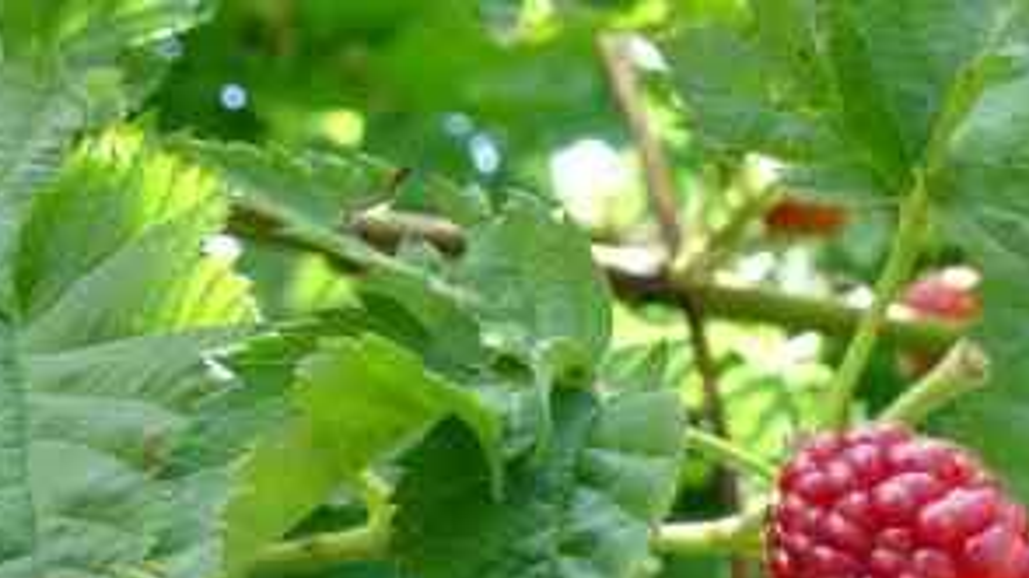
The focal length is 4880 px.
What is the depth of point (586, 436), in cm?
31.9
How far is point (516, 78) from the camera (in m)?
0.498
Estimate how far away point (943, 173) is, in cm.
35.6
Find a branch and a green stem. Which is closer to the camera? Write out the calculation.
Branch: pixel (621, 274), depth: about 43.9 cm
Green stem: pixel (880, 299), depth: about 35.2 cm
Depths: 35.2 < 43.9
Closer to the camera: green stem
